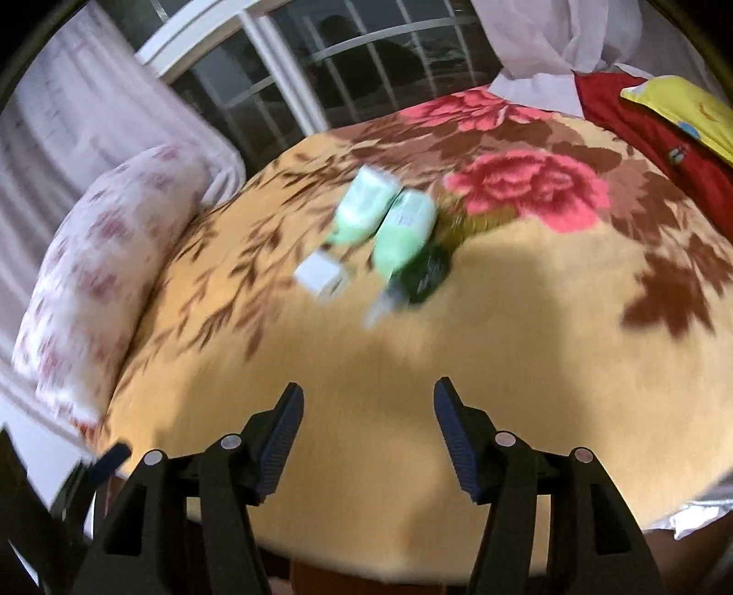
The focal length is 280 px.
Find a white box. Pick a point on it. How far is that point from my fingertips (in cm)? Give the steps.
Where the fingertips would meet: pixel (371, 395), depth ≈ 12.9 cm
White box: pixel (321, 275), depth ≈ 27.3 cm
Forward = object depth − fingertip depth = 27.3 − 12.9 = 14.4 cm
Right of the fingertips ≈ -4.8 cm
Down from the fingertips ≈ -7.8 cm
Straight-line distance = √(forward² + right² + down²) = √(14.4² + (-4.8)² + (-7.8)²) = 17.1 cm
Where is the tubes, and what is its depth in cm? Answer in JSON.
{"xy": [364, 208], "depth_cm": 26.4}
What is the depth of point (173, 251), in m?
0.513
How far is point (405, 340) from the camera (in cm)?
19.3
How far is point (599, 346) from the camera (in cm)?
12.8
